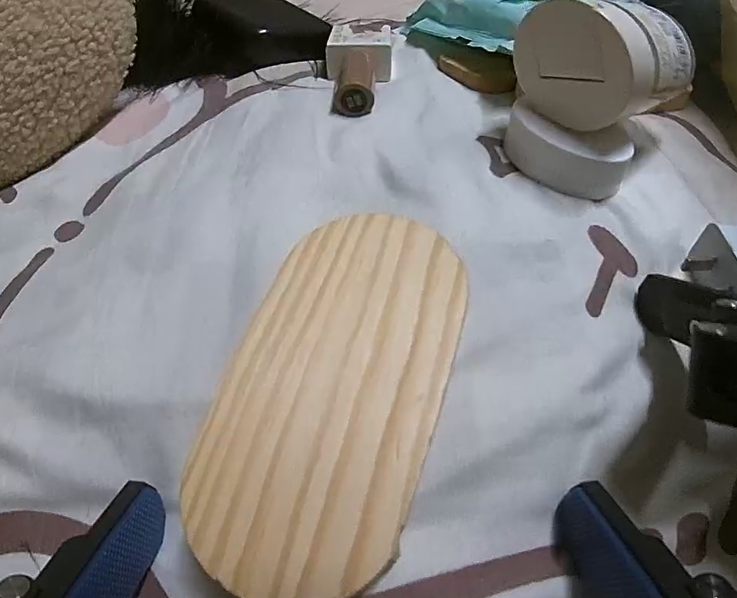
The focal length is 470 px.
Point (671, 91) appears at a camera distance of 14 cm.
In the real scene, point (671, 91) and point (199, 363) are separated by 19 cm, point to point.
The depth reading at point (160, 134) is 18 cm.
